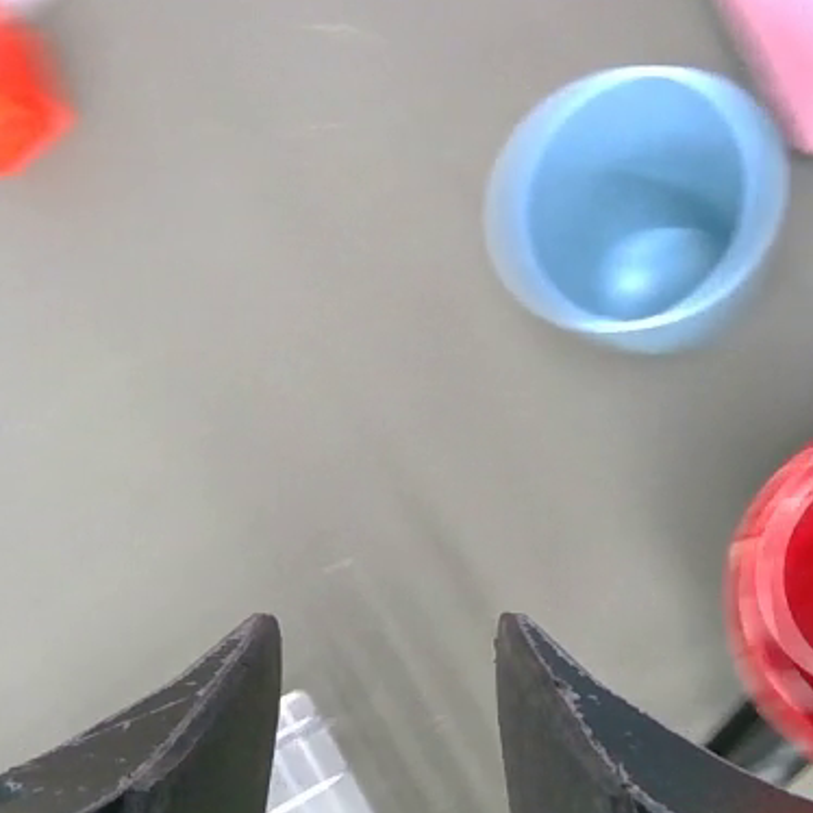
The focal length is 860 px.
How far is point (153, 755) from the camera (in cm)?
8.4
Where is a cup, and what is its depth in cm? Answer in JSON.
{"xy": [638, 185], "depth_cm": 30.4}
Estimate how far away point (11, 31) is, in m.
0.462
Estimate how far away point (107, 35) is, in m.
0.469
